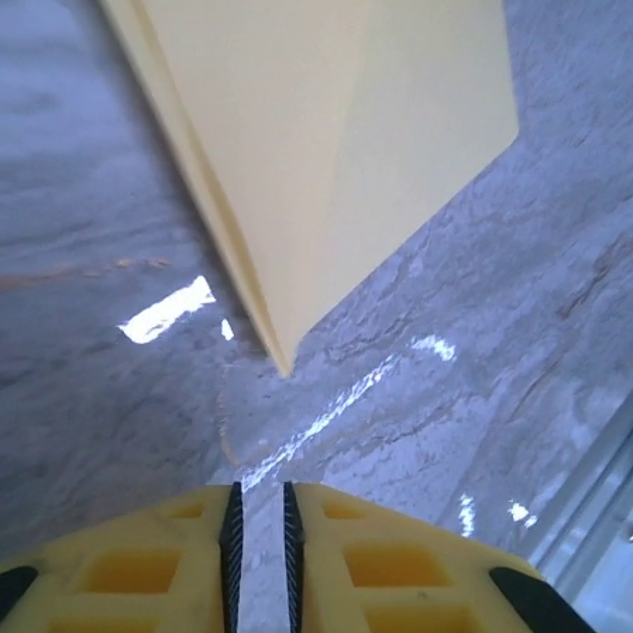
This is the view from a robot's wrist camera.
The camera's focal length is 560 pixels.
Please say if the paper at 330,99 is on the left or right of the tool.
Right.
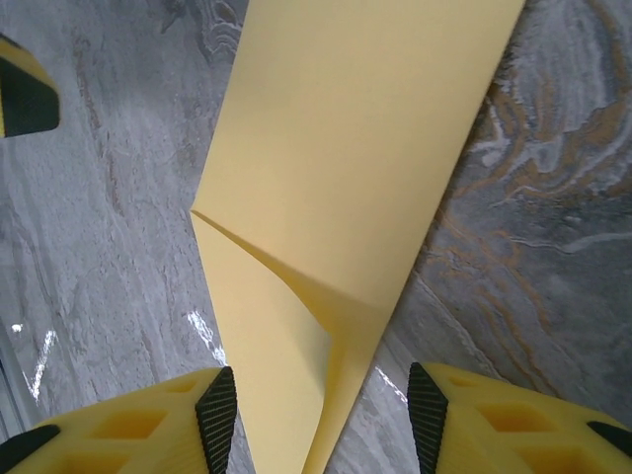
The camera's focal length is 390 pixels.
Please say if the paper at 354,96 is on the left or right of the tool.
Right.
